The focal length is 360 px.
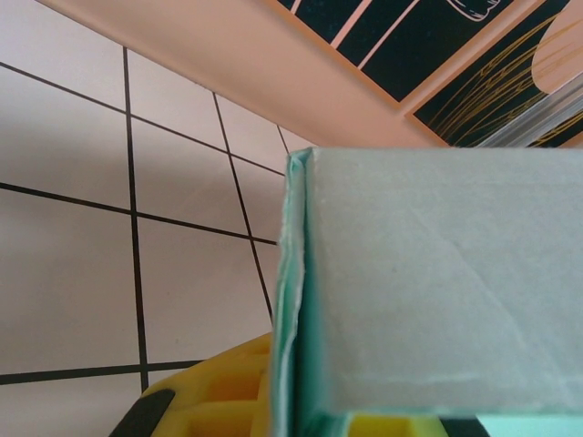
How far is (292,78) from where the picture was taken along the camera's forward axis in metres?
0.463

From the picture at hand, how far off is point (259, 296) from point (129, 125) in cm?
16.8

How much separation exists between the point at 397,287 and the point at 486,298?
0.015 metres

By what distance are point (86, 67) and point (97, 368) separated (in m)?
0.238

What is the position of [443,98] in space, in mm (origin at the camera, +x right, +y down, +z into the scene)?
(246, -195, 574)

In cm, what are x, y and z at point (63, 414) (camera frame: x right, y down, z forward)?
(-9.7, 8.3, 15.2)

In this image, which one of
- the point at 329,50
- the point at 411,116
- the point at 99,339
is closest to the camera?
the point at 99,339

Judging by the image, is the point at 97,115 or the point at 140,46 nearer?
the point at 97,115

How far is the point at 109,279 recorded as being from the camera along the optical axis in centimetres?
20.0

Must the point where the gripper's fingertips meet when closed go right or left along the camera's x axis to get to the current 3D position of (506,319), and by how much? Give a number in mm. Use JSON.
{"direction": "right", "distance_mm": 35}

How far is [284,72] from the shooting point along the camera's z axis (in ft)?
1.484

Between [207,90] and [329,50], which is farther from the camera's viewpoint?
[329,50]

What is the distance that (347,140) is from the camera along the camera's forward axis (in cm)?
58.6

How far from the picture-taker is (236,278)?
0.876 ft

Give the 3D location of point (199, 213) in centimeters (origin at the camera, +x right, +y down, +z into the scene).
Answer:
(-7.0, -0.6, 28.1)

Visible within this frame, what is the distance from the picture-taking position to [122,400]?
17.0cm

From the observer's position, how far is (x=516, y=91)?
23.97 inches

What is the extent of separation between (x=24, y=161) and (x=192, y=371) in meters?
0.200

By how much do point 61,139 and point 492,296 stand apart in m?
0.258

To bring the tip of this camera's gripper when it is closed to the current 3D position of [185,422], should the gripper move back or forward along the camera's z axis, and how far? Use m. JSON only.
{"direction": "back", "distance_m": 0.038}

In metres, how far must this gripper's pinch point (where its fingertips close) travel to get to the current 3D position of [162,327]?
0.137

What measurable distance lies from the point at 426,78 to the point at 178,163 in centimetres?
40.8

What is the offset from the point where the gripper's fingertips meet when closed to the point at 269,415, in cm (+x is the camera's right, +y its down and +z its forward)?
(-0.5, -0.4, -3.7)

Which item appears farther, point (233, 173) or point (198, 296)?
point (233, 173)

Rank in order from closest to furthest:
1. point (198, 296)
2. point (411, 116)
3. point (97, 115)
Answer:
point (198, 296) < point (97, 115) < point (411, 116)

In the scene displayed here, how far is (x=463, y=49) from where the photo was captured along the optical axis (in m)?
0.505

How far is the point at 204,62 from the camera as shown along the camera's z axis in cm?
40.7
